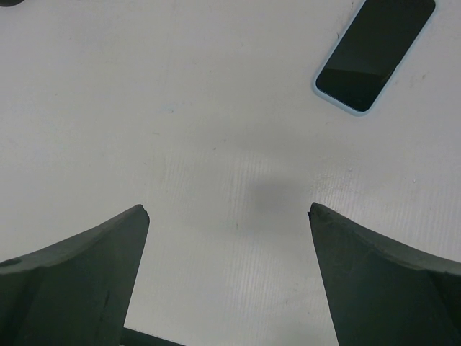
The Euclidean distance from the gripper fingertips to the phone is 27.5 centimeters.
